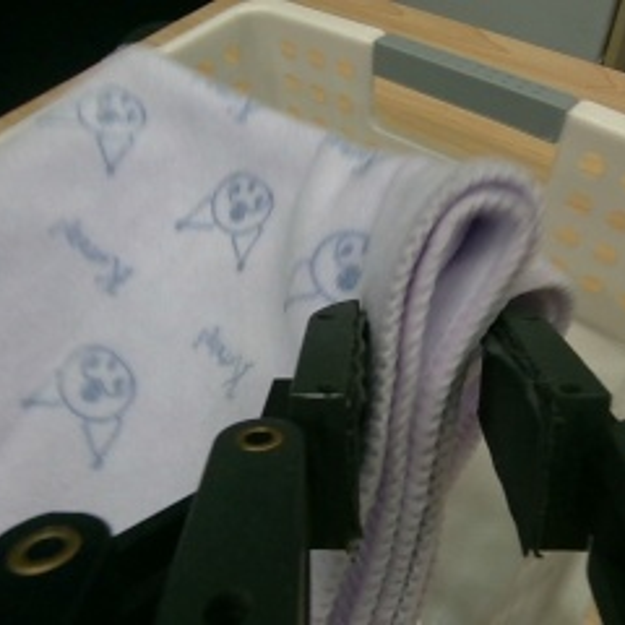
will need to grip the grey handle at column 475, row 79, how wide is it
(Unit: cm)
About 1.5 cm.

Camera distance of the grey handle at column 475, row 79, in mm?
About 194 mm.

